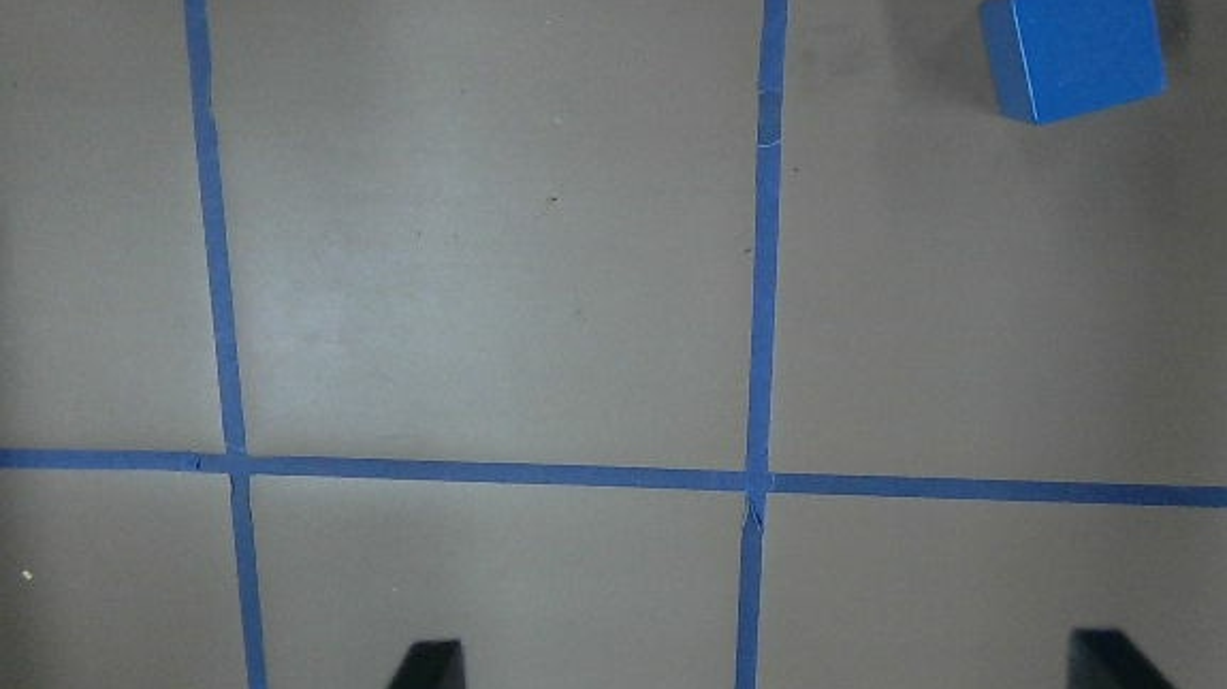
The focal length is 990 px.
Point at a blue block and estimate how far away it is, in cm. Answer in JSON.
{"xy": [1074, 45], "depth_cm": 36.0}
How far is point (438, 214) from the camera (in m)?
0.44
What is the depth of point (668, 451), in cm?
45.9
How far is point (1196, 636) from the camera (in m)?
0.47
